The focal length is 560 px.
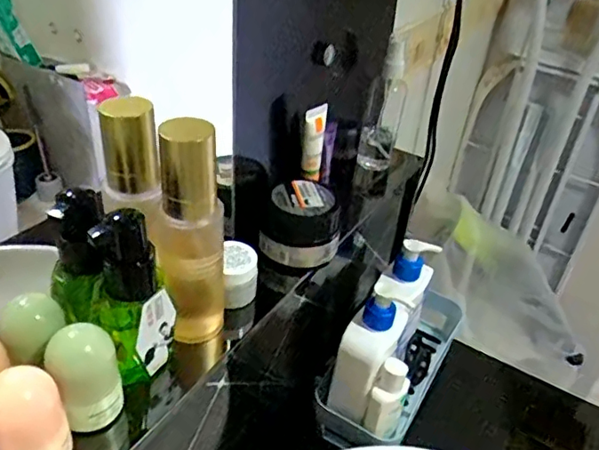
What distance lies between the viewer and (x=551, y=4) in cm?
114.9

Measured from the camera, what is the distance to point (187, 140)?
318 millimetres

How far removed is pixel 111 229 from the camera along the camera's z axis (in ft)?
1.042

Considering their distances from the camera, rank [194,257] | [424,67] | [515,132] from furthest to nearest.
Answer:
[515,132], [424,67], [194,257]

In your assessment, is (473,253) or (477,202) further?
(477,202)

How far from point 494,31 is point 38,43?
218.2cm

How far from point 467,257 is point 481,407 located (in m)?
0.328

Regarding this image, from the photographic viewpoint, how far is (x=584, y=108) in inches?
46.16

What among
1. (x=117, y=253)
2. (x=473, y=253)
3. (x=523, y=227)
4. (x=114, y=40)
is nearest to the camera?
(x=117, y=253)

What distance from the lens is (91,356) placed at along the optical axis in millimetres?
310

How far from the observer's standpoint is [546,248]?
141.9 cm

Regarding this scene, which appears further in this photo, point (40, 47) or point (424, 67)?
point (40, 47)

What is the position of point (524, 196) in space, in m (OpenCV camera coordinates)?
(0.521, -0.067, 1.288)

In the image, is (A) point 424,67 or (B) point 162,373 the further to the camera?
(A) point 424,67

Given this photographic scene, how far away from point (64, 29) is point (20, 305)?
2.519m

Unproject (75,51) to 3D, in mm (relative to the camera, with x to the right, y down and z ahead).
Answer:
(-1033, -803, 2572)

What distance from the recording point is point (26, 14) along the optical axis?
2487mm

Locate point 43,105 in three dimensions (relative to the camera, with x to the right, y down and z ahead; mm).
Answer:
(-1211, -567, 2638)

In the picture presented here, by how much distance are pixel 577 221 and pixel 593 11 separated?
0.482 metres

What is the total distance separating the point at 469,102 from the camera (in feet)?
4.194

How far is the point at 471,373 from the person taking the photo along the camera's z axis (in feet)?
2.470

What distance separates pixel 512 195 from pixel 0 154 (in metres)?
1.906

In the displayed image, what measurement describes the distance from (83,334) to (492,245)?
2.921ft
